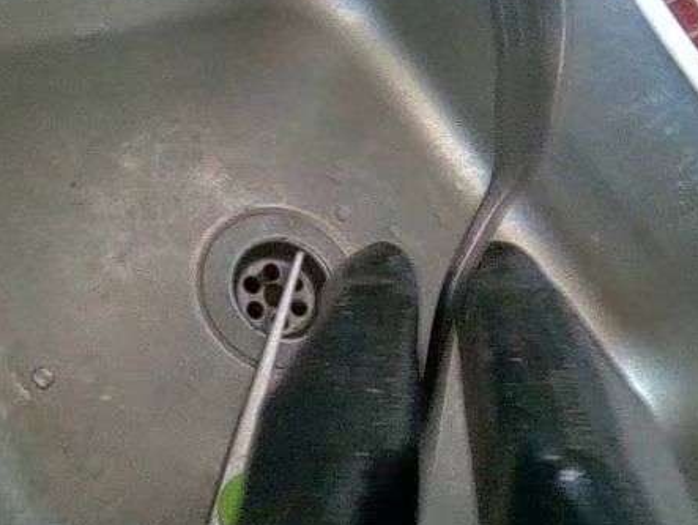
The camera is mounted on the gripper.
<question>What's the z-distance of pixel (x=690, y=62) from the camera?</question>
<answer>25.7cm.</answer>
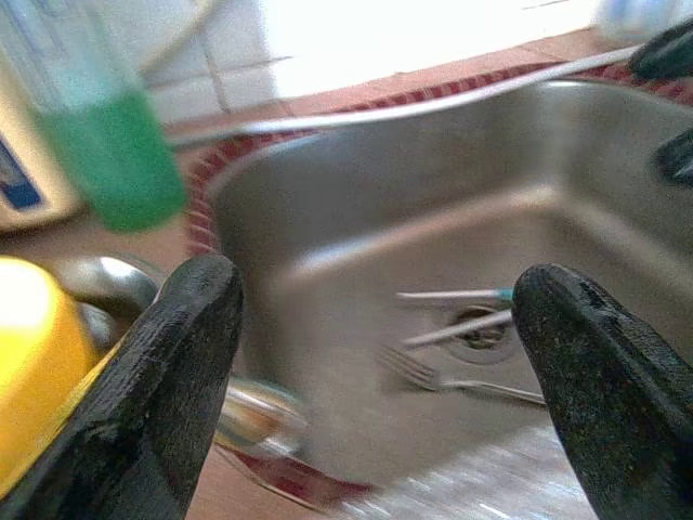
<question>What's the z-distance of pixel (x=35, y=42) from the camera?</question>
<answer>21.0cm.</answer>
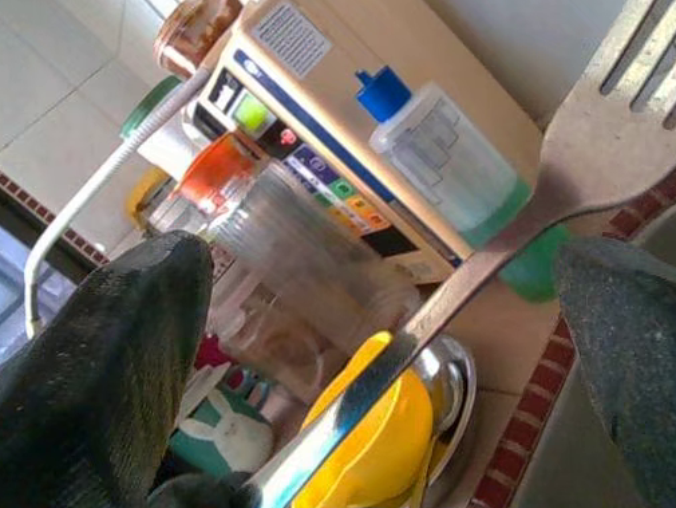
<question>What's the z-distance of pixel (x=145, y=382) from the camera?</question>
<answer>6.9cm.</answer>
